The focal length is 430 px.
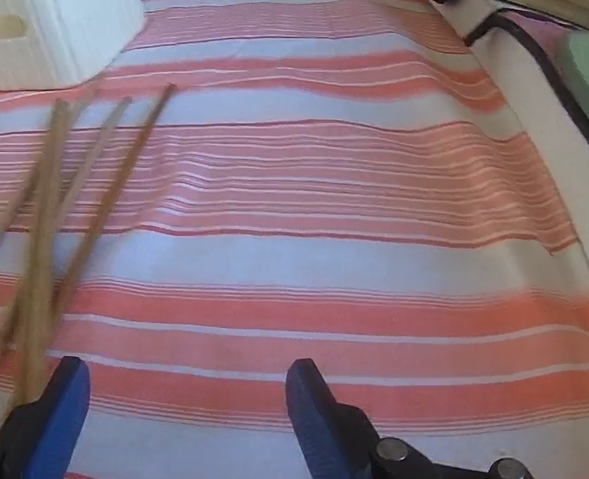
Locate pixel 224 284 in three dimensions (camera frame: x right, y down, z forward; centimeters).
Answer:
(-2.8, 1.8, 16.8)

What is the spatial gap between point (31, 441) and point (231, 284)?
0.354 feet

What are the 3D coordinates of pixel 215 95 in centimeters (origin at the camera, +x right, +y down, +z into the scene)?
(-4.6, -8.9, 25.1)

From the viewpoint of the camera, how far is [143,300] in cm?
16.1

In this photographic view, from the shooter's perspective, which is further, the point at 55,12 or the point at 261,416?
the point at 55,12

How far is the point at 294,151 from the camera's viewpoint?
0.220 m

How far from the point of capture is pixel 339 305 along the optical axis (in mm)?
165

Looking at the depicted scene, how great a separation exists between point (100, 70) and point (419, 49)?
238mm

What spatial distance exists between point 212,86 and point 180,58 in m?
0.050

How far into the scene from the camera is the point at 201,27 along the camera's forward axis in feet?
1.043

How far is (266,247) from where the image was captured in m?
0.180

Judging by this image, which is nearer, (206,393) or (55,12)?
(206,393)

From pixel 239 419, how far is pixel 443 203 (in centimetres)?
13.6

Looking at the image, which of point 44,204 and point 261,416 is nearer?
point 261,416

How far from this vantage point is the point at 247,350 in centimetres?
15.1

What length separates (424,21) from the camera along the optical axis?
0.338m

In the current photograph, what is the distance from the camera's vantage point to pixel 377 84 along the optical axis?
26.1 centimetres

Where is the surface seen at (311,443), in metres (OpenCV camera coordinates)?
(0.006, 0.047, 0.093)

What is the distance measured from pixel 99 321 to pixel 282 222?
3.49 inches

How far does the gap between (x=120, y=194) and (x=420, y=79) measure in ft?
0.646

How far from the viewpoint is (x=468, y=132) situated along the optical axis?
8.90 inches

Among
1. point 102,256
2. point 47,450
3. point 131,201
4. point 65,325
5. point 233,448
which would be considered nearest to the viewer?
point 47,450

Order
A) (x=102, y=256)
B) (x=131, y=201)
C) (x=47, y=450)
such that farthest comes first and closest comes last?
(x=131, y=201) > (x=102, y=256) > (x=47, y=450)
